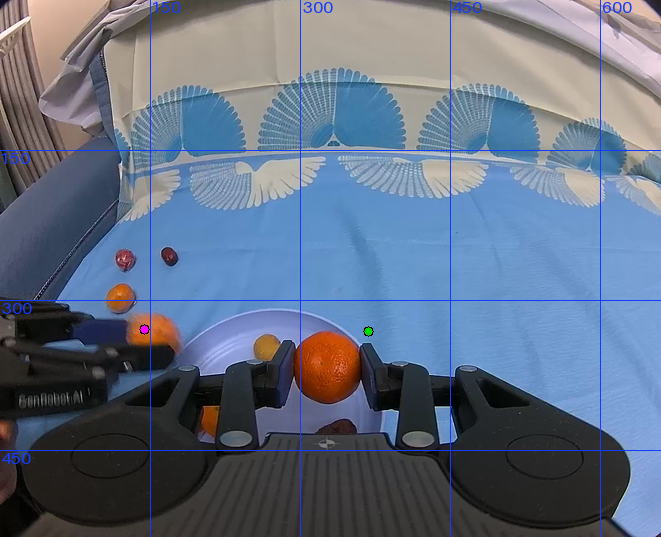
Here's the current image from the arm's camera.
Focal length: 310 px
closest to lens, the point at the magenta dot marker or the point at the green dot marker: The point at the magenta dot marker
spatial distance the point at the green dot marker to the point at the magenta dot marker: 20 centimeters
